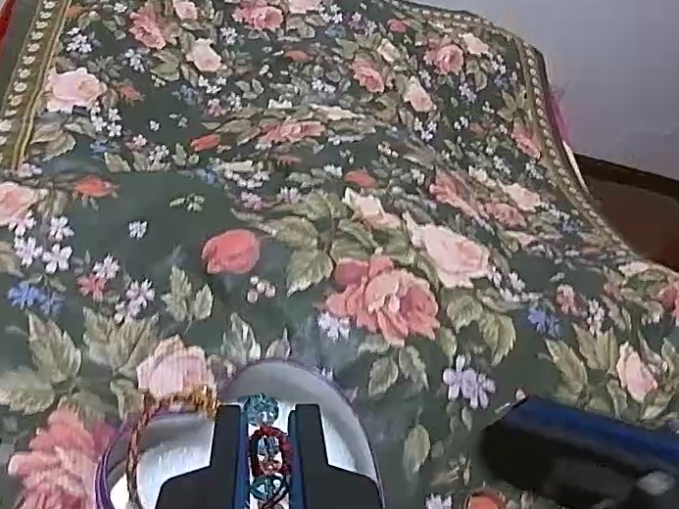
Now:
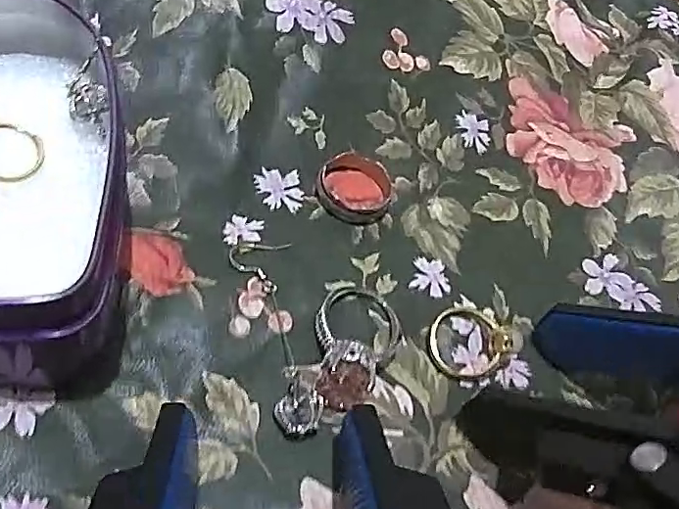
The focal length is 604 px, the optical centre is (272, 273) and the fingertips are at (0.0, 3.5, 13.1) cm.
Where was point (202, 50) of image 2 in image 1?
[401, 411]
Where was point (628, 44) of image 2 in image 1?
[672, 377]
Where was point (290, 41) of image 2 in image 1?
[455, 406]
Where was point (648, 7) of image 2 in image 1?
out of view
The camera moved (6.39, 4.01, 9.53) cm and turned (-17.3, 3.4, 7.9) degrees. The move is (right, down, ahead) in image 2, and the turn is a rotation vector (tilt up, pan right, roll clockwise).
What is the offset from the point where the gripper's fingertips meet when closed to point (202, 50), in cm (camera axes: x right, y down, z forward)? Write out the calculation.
Same point in image 1: (401, 411)
Lens distortion: small
Without the rotation = (401, 411) rotated by (17.3, -3.4, -7.9) degrees = (367, 210)
Disparity in x = 367 - 202 = 165 px
Pixels from centre = 367 - 272 = 95 px
Depth = (focal length * move right - pixels from centre * move ahead) / disparity = (604 * 6.39 - 95 * 9.53) / 165 = (3859.56 - 905.35) / 165 = 2954.21 / 165 = 17.9 cm
Right of the camera: about -2.2 cm
Down from the camera: about -7.0 cm
Offset = (right, down, depth) - fingertips = (-2.2, -7.0, 17.9) - (0.0, 3.5, 13.1) = (-2.2, -10.5, 4.8) cm
Between the fingers? no
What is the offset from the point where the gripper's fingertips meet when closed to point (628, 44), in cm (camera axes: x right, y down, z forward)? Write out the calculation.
Same point in image 1: (672, 377)
Lens distortion: too large to triangulate
Depth: about 22.7 cm
Right of the camera: about 16.3 cm
Down from the camera: about -10.5 cm
Offset = (right, down, depth) - fingertips = (16.3, -10.5, 22.7) - (0.0, 3.5, 13.1) = (16.3, -14.0, 9.6) cm
Between the fingers? no
